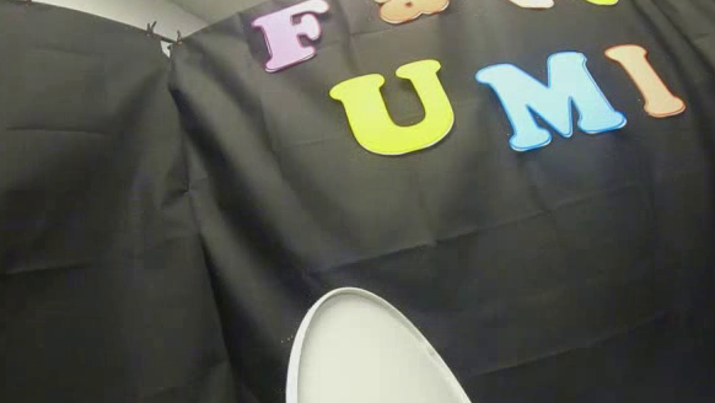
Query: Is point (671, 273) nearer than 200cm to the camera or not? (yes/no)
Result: Yes.
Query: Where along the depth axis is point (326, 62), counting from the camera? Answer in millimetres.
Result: It's 1109mm away.
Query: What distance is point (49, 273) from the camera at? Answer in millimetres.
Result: Approximately 629mm.
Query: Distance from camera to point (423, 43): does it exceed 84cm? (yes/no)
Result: Yes.
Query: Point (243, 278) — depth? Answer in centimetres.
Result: 98cm from the camera.
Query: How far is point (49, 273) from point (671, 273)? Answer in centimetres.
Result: I get 149cm.
